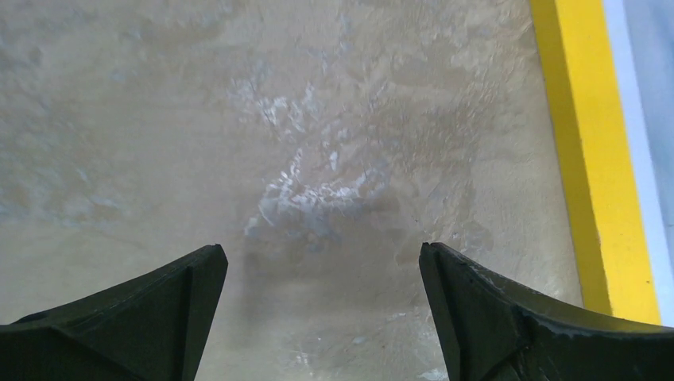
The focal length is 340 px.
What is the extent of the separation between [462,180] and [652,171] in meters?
0.09

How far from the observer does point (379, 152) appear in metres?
0.17

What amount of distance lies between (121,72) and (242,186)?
0.287ft

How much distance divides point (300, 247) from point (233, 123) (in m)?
0.07

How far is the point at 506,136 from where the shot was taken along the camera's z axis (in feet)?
0.56

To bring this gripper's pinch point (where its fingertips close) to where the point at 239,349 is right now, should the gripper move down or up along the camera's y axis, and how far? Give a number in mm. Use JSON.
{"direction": "down", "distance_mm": 55}

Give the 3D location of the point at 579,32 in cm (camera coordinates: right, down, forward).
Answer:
(10.7, -7.3, 15.2)

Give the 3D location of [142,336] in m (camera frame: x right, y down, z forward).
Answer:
(-0.052, 0.037, 0.088)

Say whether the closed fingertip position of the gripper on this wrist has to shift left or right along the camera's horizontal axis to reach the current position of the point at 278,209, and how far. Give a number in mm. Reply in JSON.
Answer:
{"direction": "left", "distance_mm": 24}

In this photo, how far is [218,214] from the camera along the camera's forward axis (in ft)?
0.57

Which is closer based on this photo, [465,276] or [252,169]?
[465,276]

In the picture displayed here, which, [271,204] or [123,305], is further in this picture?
[271,204]

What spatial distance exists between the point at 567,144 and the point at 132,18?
8.96 inches

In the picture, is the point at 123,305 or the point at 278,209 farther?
the point at 278,209

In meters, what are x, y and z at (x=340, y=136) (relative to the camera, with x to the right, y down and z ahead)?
(-0.001, -0.029, 0.173)

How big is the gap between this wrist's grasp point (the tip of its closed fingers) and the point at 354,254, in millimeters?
28

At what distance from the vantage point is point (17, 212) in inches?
7.00

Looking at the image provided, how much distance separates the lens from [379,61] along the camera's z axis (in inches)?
6.77

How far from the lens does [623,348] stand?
4.7 centimetres

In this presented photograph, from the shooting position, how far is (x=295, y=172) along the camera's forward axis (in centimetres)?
17.3

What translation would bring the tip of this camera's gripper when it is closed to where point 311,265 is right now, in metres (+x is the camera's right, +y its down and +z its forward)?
(-0.007, 0.011, 0.025)

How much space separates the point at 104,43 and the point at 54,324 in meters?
0.17

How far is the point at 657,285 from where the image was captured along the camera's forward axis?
159 mm

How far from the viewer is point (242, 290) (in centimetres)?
17.4

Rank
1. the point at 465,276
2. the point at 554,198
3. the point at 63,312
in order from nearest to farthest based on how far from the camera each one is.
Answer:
the point at 63,312
the point at 465,276
the point at 554,198

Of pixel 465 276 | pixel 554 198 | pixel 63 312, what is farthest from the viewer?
pixel 554 198

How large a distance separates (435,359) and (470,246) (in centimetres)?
6.0
